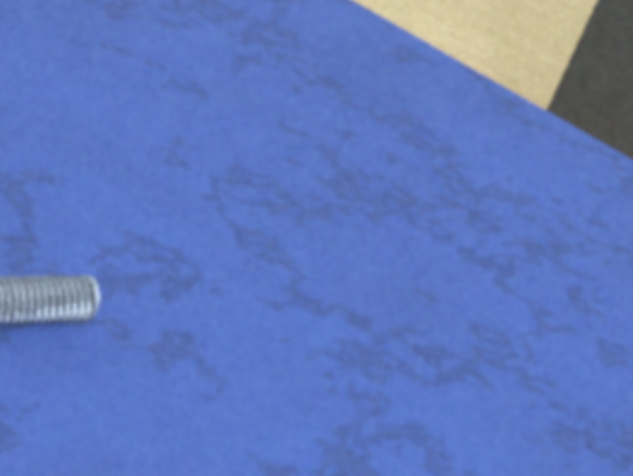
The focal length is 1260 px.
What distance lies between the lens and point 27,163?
0.325m

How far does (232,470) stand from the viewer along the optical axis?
24.5 centimetres

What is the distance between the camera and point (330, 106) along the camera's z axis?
1.419 feet

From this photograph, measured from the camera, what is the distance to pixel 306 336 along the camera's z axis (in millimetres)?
298

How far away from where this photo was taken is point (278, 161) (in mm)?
379
